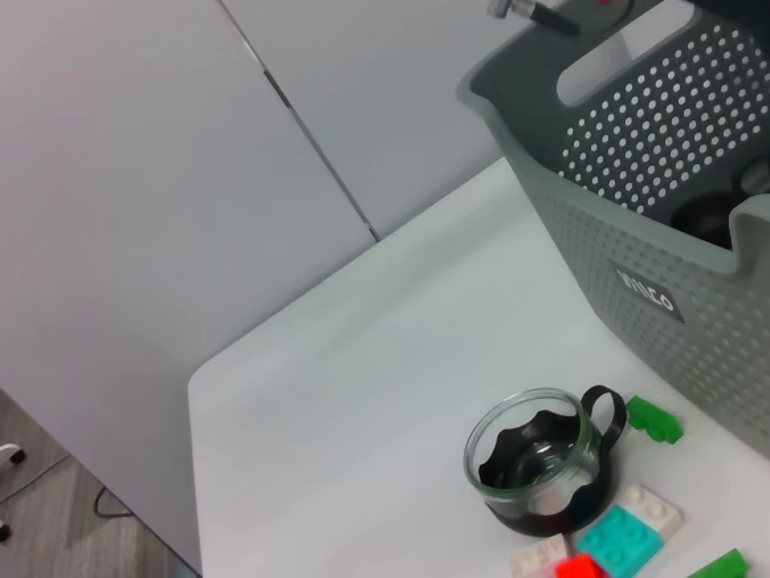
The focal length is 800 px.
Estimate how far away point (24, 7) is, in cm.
66.9
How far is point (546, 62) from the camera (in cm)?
51.8
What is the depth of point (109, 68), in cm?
70.7
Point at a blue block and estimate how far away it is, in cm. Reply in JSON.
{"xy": [619, 541], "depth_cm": 40.6}
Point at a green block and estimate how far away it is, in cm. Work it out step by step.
Location: (660, 424)
Endpoints: (627, 408), (680, 436)
Apparent span = √((680 - 627)² + (436 - 408)²) = 60 px
True span ≈ 3.3 cm
Depth = focal length × true span / apparent span = 800 × 3.3 / 60 = 44.0 cm
